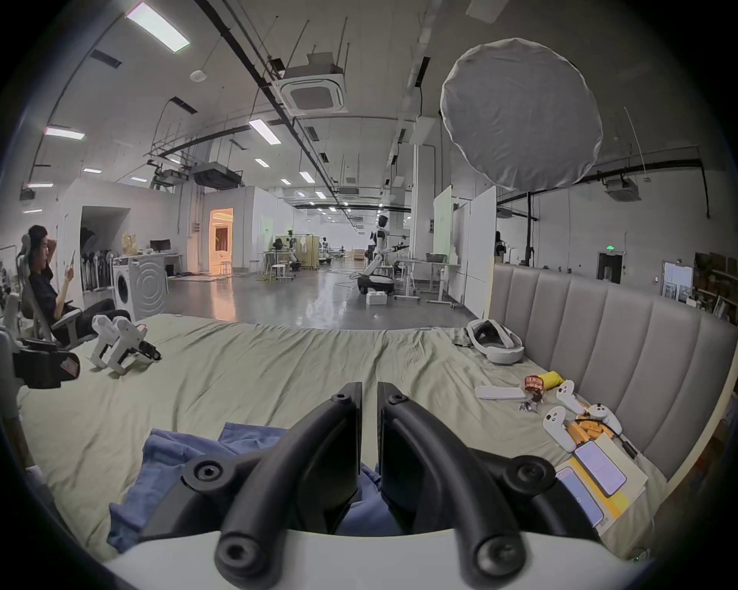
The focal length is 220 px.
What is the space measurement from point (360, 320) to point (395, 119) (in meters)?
5.454

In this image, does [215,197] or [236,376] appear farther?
[215,197]

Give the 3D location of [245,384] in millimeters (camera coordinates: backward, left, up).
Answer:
(-511, 342, -246)

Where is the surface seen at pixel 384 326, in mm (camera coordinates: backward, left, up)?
(-2555, -184, -362)

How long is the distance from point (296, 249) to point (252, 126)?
404.1 centimetres

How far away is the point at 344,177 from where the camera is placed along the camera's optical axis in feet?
23.099

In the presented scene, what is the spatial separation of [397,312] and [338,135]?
5778 millimetres

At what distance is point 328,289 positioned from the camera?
468.6 centimetres

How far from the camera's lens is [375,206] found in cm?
672.7

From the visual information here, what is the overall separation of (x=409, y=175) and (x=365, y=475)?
7456 mm

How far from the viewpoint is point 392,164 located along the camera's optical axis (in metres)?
6.343

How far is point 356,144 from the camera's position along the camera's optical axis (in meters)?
5.801

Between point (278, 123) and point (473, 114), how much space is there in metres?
4.504

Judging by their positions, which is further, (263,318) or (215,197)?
(215,197)

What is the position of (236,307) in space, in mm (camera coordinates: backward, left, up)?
(-3085, 2103, -189)

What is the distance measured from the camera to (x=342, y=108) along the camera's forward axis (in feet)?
9.030

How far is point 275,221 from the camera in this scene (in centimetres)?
689.4

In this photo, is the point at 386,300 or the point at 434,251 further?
the point at 434,251

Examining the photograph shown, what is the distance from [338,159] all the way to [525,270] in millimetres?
7432

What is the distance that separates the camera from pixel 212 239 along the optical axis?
5.939 meters

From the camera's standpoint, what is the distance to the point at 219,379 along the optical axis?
507mm

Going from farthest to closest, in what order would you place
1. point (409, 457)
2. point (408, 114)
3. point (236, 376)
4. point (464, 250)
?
point (408, 114)
point (464, 250)
point (236, 376)
point (409, 457)

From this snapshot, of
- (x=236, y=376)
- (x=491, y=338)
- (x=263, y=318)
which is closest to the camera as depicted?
(x=236, y=376)
